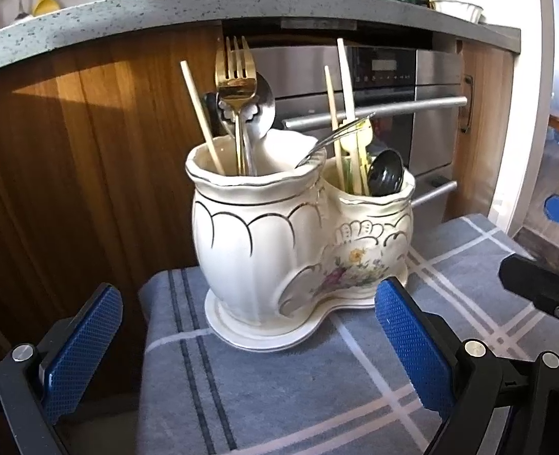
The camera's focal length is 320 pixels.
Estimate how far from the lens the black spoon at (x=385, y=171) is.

245 millimetres

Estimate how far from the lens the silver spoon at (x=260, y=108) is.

208 millimetres

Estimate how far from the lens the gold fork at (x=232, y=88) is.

193 millimetres

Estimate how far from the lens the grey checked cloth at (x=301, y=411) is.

198 millimetres

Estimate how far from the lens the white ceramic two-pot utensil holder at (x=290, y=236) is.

176 millimetres

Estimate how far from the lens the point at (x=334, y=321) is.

268 millimetres

